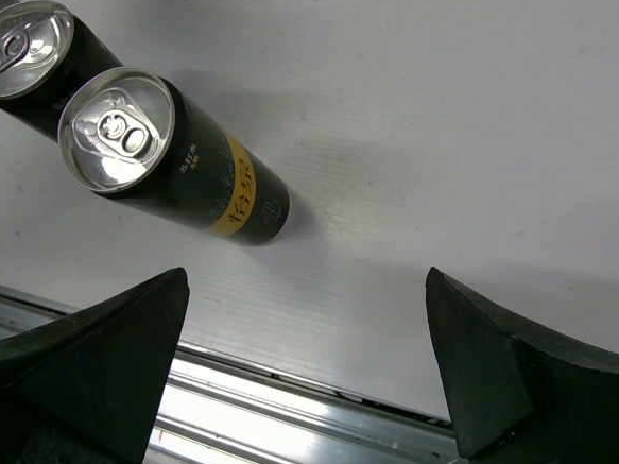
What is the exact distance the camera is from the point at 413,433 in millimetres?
248

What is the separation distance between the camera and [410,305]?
264 mm

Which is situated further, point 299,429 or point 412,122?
point 412,122

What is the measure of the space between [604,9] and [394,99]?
148mm

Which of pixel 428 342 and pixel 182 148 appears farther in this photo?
pixel 428 342

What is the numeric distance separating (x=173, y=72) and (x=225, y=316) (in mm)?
213

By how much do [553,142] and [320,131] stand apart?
0.156 meters

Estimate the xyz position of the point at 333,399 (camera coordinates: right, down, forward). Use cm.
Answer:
(1.6, 10.7, 26.5)

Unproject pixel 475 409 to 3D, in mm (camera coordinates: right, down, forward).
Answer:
(41, 44, 101)

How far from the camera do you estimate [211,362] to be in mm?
292

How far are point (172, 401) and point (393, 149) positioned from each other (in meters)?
0.234

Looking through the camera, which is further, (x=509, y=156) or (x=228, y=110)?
(x=228, y=110)

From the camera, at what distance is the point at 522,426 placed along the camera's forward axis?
0.254 ft

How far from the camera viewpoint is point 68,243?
0.348m

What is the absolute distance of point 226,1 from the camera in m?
0.358

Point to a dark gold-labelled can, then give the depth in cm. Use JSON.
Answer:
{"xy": [173, 169], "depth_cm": 16.9}

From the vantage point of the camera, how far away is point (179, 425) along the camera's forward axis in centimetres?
28.8

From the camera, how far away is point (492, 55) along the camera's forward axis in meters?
0.284
